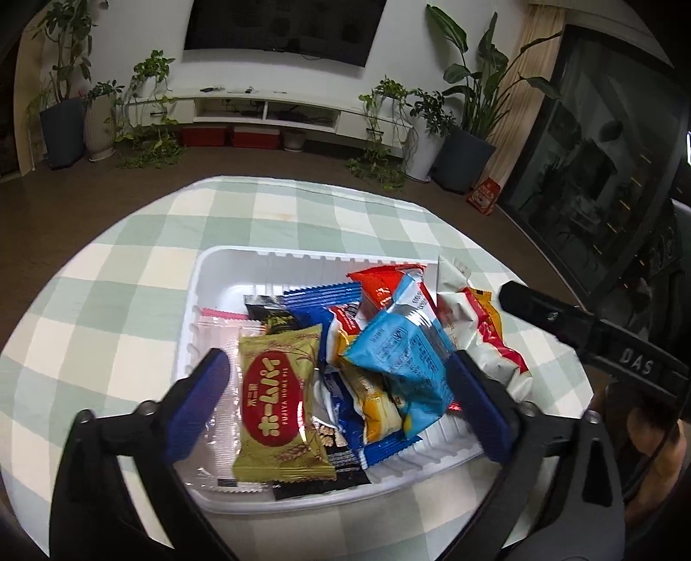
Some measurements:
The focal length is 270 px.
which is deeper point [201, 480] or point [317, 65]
Point [317, 65].
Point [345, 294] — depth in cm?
Around 21 cm.
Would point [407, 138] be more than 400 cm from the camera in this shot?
No.
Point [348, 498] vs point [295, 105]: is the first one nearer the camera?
Yes.
